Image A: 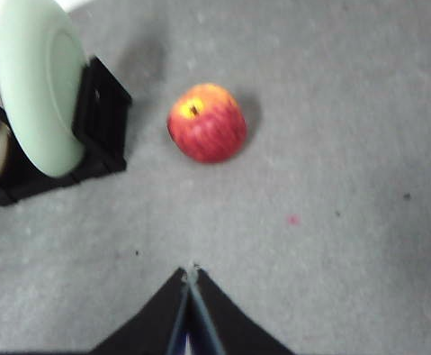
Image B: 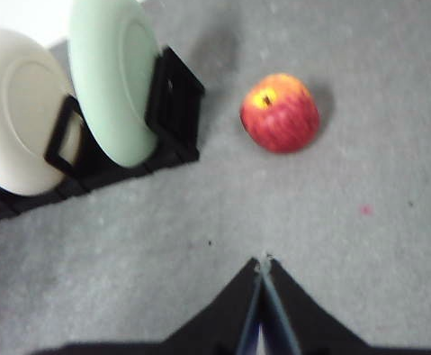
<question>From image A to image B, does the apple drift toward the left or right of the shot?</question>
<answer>Right</answer>
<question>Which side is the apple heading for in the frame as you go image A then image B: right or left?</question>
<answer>Right</answer>
